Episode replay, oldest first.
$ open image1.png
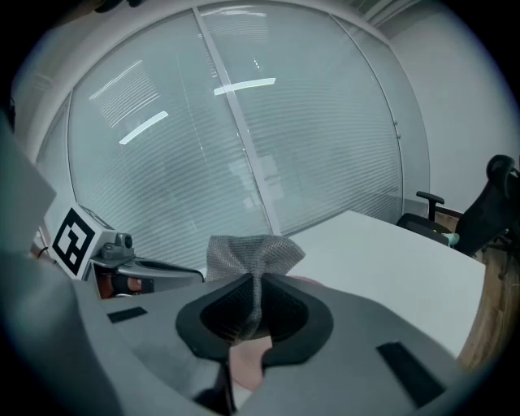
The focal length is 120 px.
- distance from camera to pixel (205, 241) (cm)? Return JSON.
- {"estimate_cm": 48.4}
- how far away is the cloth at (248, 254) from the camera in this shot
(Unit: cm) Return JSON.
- {"estimate_cm": 11.2}
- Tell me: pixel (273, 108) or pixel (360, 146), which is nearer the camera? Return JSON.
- {"estimate": "pixel (273, 108)"}
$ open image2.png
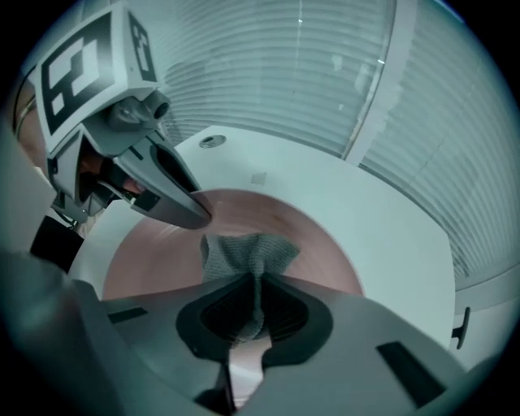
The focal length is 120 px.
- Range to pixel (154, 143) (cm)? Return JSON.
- {"estimate_cm": 8.8}
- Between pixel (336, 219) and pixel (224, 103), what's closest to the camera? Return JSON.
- {"estimate": "pixel (336, 219)"}
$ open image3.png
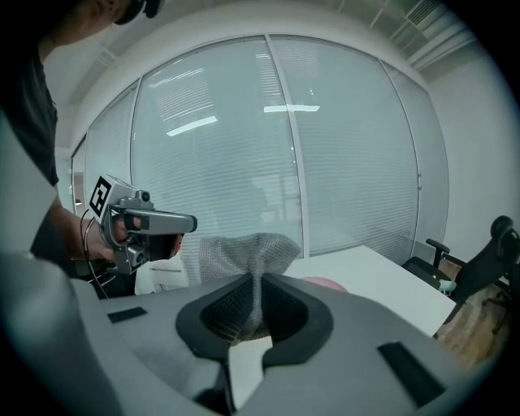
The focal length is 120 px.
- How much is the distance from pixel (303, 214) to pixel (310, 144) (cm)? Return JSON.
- {"estimate_cm": 35.4}
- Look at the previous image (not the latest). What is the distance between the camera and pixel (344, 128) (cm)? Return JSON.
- {"estimate_cm": 20.0}
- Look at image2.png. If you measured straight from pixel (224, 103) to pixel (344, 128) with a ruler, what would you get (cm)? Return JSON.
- {"estimate_cm": 31.4}
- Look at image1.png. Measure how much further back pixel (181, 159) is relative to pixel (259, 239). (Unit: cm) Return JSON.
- {"estimate_cm": 27.9}
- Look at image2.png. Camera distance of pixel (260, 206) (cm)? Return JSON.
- {"estimate_cm": 12.4}
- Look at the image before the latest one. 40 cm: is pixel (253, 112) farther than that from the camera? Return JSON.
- {"estimate": false}
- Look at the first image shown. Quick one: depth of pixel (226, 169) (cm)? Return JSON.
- {"estimate_cm": 43.2}
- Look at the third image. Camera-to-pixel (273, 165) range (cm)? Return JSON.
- {"estimate_cm": 57.9}
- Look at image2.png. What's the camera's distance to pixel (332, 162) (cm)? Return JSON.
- {"estimate_cm": 21.7}
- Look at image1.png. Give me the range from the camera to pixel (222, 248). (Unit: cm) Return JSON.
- {"estimate_cm": 12.0}
